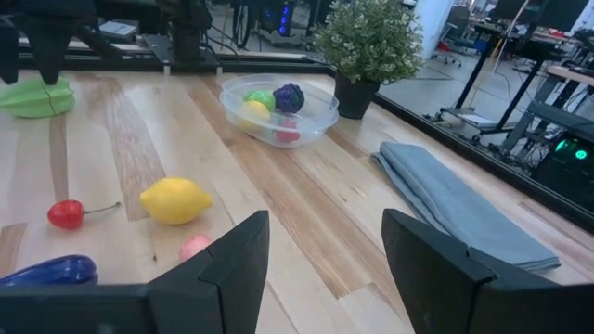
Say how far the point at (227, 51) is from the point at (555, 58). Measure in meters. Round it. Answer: 3.27 meters
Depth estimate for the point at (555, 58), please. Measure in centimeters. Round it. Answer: 272 centimeters
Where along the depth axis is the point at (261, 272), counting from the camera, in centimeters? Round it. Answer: 9 centimeters
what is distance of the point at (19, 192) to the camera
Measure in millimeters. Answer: 274 millimeters
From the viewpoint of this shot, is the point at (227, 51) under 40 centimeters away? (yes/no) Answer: no
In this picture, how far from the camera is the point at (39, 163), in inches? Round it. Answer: 12 inches
